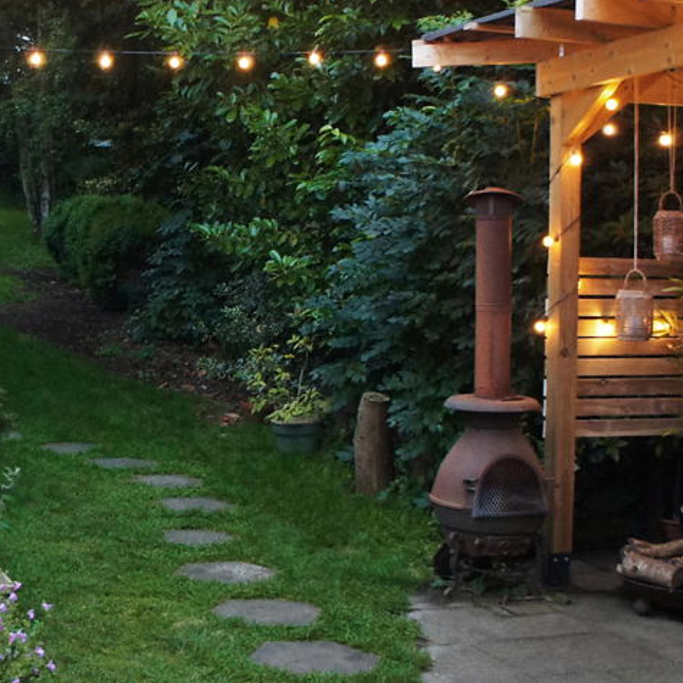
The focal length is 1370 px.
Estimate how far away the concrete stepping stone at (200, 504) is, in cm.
650.0
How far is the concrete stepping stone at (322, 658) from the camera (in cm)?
415.6
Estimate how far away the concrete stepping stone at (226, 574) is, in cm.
521.1
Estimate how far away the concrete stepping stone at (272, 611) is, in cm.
468.0
